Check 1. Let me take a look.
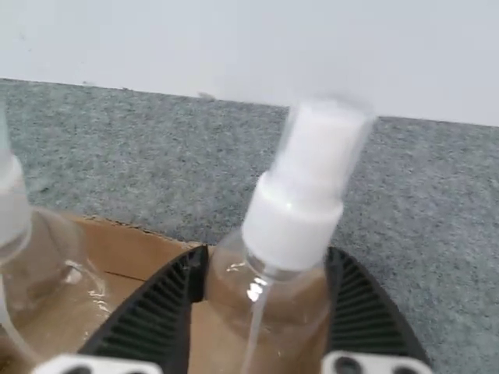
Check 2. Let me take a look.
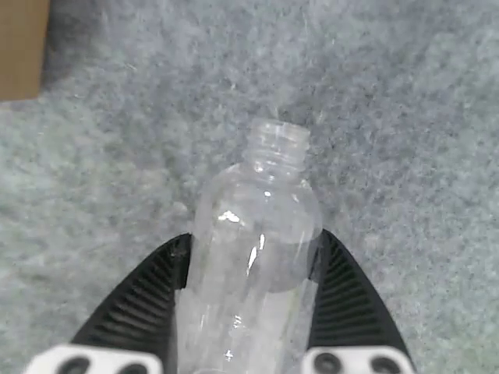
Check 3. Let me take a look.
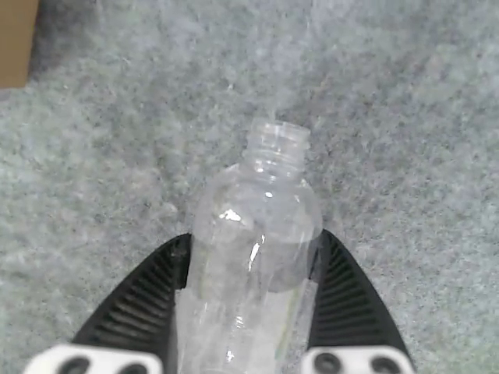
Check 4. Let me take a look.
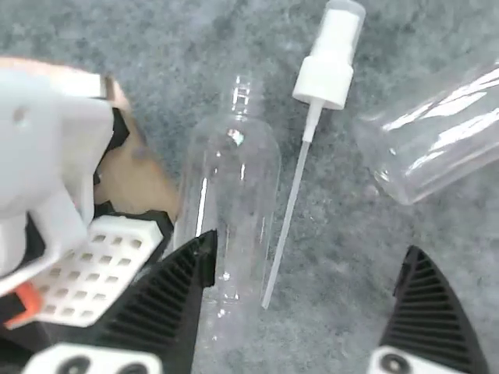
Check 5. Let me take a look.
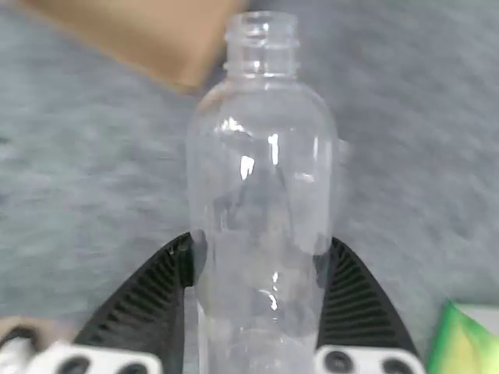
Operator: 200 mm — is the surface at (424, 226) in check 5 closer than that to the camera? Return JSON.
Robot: {"result": false}
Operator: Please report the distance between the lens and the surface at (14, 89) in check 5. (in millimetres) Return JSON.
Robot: {"result_mm": 214}
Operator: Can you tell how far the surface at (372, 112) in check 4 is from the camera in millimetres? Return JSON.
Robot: {"result_mm": 174}
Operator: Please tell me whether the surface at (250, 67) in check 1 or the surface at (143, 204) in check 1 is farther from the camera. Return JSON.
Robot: {"result": "surface at (250, 67) in check 1"}
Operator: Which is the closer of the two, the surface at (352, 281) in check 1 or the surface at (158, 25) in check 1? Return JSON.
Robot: {"result": "surface at (352, 281) in check 1"}
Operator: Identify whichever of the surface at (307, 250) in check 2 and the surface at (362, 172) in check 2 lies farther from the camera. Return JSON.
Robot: {"result": "surface at (362, 172) in check 2"}
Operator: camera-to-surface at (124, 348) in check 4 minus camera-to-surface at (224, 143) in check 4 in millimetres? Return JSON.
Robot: {"result_mm": -93}
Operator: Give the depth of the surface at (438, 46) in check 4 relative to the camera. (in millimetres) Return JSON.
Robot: {"result_mm": 168}
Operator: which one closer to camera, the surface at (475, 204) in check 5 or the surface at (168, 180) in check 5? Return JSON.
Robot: {"result": "surface at (168, 180) in check 5"}
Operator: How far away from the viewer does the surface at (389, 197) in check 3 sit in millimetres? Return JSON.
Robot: {"result_mm": 164}
